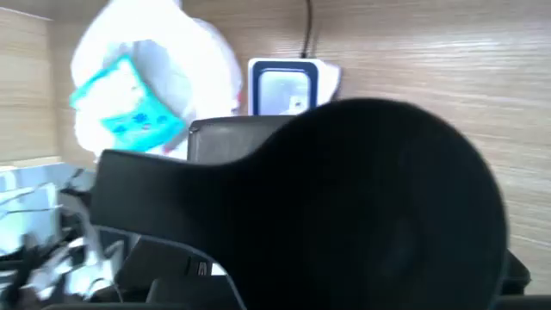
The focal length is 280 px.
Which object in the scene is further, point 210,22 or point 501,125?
point 210,22

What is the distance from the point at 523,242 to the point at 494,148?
0.328ft

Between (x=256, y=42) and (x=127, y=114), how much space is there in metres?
0.237

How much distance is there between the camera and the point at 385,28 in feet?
1.074

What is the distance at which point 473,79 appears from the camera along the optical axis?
11.59 inches

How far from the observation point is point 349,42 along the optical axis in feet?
1.139

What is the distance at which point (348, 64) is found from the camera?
0.350 meters

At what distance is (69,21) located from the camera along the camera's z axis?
594mm

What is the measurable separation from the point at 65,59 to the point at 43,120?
0.148 m

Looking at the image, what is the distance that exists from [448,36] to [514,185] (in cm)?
16.9

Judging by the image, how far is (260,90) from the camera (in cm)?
34.1

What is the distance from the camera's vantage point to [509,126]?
284 millimetres

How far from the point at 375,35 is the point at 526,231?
262mm

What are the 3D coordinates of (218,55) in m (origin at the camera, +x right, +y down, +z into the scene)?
(-0.071, -0.127, 0.358)

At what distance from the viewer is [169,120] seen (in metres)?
0.466

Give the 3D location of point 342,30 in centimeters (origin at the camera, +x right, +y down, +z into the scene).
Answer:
(8.5, -15.5, 34.9)

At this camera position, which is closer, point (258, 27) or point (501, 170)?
point (501, 170)

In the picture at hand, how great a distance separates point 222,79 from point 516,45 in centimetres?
31.8

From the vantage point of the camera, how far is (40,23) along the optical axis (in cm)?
58.7

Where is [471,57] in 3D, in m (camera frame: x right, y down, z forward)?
(0.207, -0.103, 0.293)
